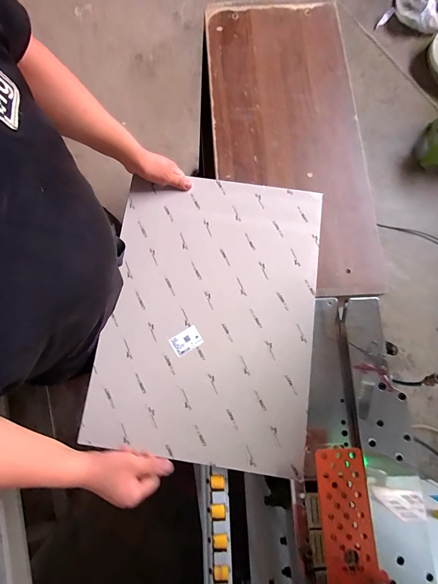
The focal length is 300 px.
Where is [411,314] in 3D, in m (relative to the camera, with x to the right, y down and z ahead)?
(1.001, 0.118, 1.707)

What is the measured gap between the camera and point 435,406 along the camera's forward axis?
1.619m

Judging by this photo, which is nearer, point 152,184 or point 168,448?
point 168,448

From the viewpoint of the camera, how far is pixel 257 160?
739mm

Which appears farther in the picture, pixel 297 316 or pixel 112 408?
pixel 297 316

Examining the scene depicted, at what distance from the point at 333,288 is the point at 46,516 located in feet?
4.969

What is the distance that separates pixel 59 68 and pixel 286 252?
0.523 m

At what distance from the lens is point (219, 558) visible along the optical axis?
1.877ft

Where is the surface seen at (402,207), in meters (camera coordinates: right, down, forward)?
(0.993, -0.466, 1.766)

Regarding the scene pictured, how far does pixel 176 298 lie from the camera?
0.630m

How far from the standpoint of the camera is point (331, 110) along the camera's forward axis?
0.773m

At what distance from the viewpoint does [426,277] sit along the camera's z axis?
1720mm

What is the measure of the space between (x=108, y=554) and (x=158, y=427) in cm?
130.8

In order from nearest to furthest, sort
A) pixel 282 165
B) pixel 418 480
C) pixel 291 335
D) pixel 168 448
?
pixel 168 448, pixel 291 335, pixel 282 165, pixel 418 480

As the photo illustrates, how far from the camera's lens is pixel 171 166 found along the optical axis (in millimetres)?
660

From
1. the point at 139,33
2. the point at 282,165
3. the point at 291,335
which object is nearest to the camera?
the point at 291,335

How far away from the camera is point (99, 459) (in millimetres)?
473

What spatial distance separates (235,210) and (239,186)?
0.059m

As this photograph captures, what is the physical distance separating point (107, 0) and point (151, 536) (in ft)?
9.894

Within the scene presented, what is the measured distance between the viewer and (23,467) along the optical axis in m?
0.415

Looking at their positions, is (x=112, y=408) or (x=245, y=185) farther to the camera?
(x=245, y=185)

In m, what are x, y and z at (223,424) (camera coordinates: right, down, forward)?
(0.006, 0.253, 0.590)

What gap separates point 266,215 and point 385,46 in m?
2.106
